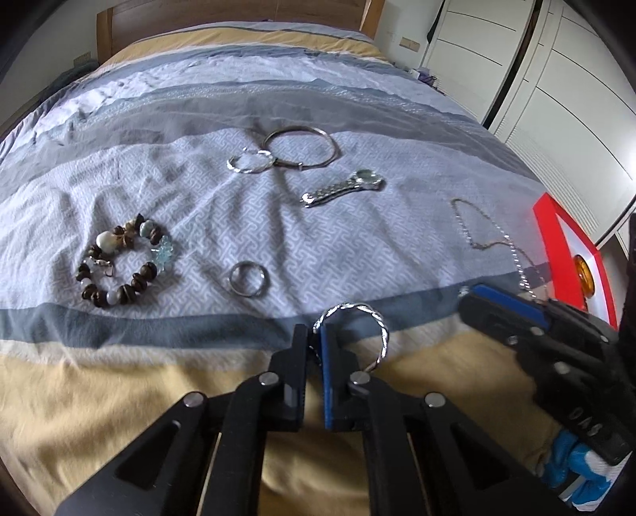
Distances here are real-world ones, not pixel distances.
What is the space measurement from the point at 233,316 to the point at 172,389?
4.8 centimetres

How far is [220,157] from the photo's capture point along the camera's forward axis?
180 millimetres

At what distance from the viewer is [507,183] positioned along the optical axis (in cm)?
26.5

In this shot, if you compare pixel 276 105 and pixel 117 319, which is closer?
pixel 117 319

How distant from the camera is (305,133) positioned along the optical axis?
0.222 m

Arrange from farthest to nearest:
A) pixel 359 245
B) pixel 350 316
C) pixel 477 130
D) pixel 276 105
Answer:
pixel 477 130
pixel 276 105
pixel 359 245
pixel 350 316

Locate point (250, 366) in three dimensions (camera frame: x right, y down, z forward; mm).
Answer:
(-29, 45, 103)

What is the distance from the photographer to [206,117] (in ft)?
0.716

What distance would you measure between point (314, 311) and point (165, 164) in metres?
0.171

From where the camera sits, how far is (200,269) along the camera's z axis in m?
0.126

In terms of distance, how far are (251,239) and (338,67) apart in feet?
2.154

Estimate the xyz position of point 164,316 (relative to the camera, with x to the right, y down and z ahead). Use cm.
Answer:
(-7.6, 2.5, 10.5)

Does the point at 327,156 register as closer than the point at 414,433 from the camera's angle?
No

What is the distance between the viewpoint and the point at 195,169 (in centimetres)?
16.7

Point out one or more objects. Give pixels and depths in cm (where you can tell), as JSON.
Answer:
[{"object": "plain ring", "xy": [247, 278]}, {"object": "red jewelry box", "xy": [569, 257]}, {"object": "twisted silver bangle", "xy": [378, 326]}, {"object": "beaded bracelet", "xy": [123, 266]}, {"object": "large thin bangle", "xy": [302, 149]}, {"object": "silver watch", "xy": [342, 193], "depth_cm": 17.7}]

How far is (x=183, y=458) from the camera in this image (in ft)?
0.134

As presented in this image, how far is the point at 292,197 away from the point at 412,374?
136 millimetres

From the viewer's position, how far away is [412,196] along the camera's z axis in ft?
0.621
